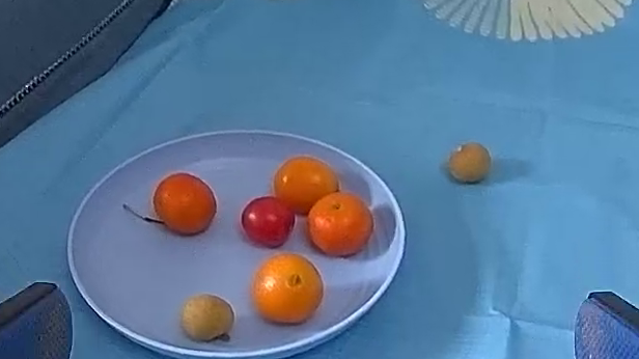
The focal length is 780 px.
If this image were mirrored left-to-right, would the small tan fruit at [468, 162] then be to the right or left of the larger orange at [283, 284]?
left
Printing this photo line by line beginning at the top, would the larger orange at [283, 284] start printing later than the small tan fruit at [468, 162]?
yes
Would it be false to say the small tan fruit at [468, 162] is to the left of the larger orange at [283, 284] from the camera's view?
yes
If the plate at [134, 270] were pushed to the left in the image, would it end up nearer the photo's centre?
no
